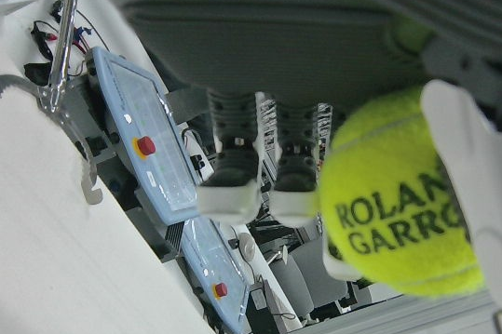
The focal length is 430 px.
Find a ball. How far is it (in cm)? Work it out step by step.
Position in the image: (401, 211)
Edge pixels: (357, 111), (416, 295)
Apparent size = √((416 − 357)² + (295 − 111)²) = 193 px
Actual size ≈ 5.1 cm
Distance = focal length × actual size / apparent size = 430 × 5.1 / 193 = 11.4 cm
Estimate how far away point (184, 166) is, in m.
0.85
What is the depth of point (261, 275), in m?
1.38
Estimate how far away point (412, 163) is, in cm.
10.1
